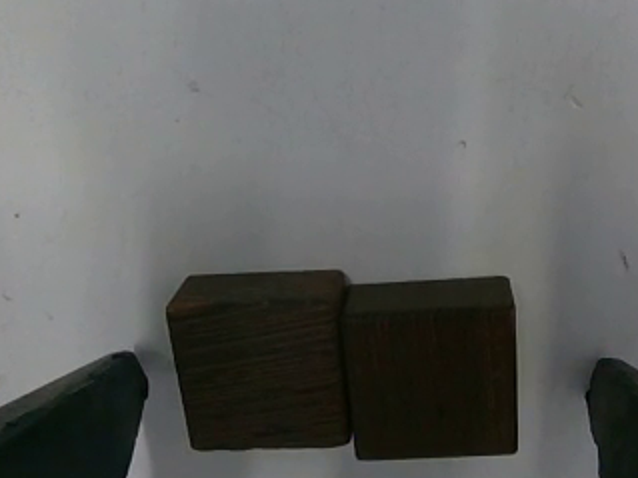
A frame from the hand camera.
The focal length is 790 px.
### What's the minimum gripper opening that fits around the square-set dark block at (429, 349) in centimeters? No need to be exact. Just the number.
3

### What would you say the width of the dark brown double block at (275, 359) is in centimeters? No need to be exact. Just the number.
3

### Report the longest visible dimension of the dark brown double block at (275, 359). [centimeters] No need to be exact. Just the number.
6

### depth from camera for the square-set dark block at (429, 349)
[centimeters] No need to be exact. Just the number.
13

